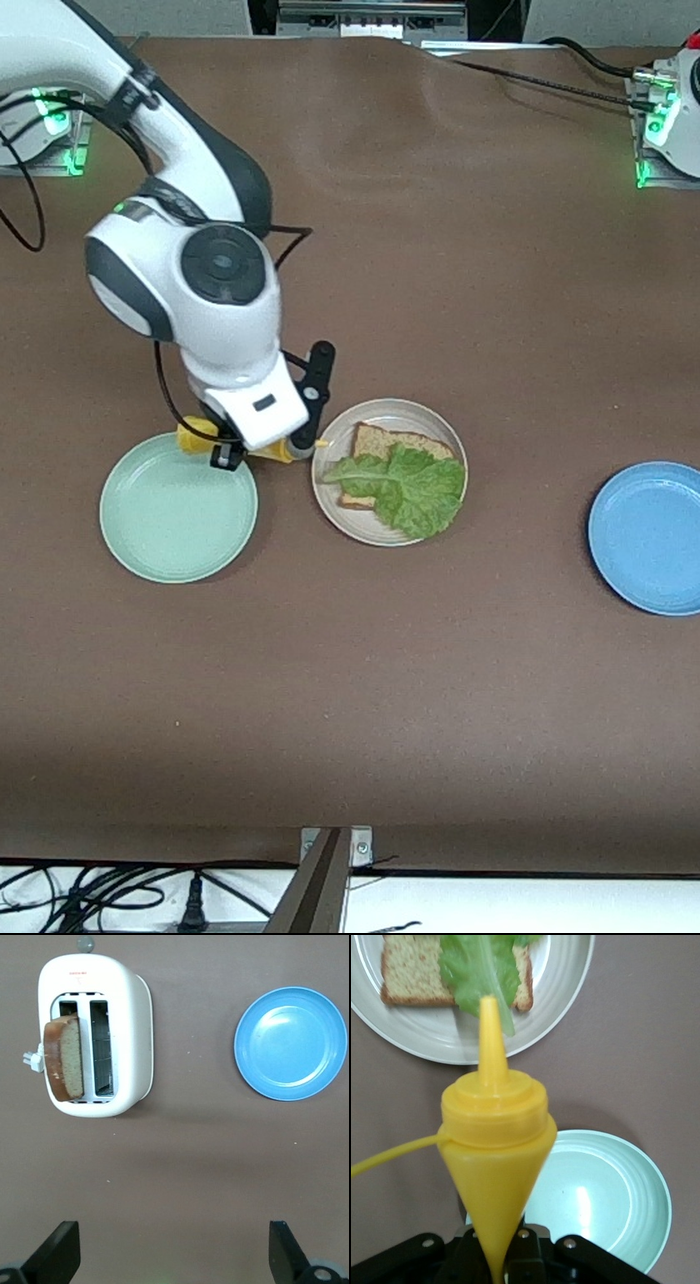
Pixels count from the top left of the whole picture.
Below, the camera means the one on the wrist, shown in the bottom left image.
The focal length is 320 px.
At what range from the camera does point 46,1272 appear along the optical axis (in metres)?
0.122

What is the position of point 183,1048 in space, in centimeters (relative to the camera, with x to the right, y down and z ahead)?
(1.6, -11.2, 59.4)

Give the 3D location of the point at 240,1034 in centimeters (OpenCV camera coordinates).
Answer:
(11.6, -13.2, 56.2)

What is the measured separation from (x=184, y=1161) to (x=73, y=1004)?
1.137 ft

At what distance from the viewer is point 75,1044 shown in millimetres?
432

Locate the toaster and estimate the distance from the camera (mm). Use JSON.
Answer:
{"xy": [127, 1027], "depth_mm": 437}

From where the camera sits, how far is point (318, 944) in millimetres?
535

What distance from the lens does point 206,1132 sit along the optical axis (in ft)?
2.047

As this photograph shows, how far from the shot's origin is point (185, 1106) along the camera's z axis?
2.024 feet

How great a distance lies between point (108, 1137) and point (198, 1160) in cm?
18.1

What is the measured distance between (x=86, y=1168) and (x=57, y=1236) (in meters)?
0.545

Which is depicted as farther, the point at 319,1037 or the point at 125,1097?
the point at 319,1037

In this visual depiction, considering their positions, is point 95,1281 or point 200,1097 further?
point 95,1281

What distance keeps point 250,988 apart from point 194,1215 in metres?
0.456

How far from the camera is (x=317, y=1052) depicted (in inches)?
22.21

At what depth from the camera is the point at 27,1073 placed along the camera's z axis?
2.069 ft

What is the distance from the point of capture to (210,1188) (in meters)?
0.649

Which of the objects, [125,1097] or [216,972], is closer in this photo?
[125,1097]
